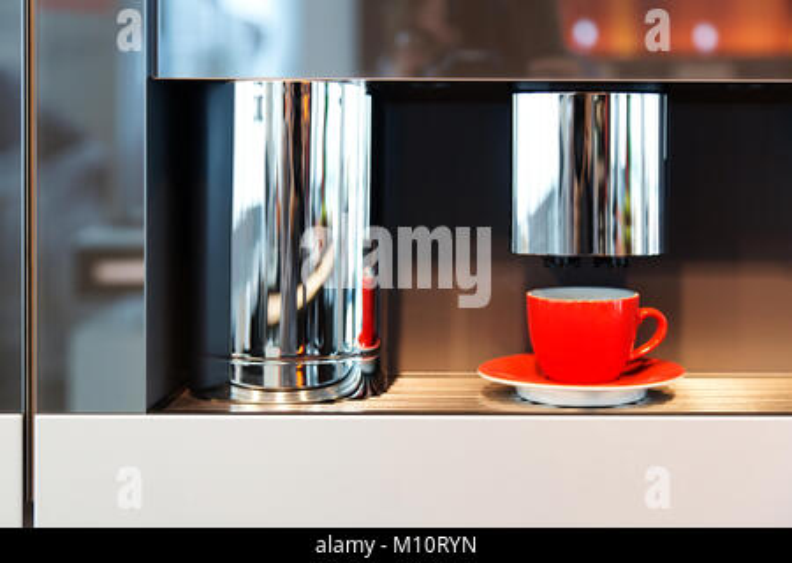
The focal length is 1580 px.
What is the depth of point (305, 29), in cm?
98.4
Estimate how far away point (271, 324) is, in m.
1.03
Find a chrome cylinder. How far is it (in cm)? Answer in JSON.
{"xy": [300, 240], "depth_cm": 102.1}
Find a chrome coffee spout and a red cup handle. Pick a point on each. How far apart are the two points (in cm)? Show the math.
Chrome coffee spout: pixel (588, 173), depth ≈ 102.3 cm
Red cup handle: pixel (657, 331), depth ≈ 107.4 cm
Difference in the image plane ≈ 11.7 cm
Depth difference = 107.4 - 102.3 = 5.1 cm
Straight-line distance = √(difference in the image plane² + depth difference²) = √(11.7² + 5.1²) = 12.8 cm
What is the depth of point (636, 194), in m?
1.03
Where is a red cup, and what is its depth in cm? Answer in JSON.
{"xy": [588, 331], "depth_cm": 103.2}
